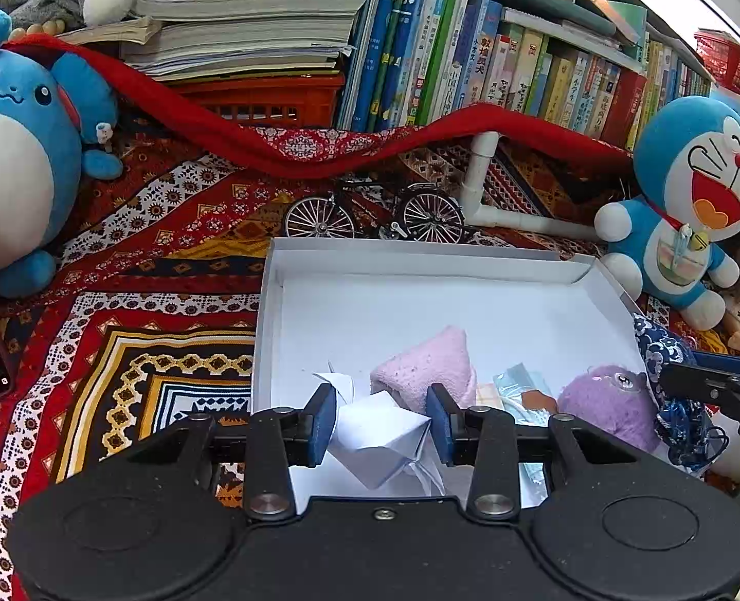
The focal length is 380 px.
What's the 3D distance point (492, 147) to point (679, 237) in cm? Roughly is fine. 21 centimetres
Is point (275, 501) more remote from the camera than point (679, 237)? nope
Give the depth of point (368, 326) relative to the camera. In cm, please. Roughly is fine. 26 centimetres
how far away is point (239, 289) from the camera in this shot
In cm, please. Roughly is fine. 28 centimetres
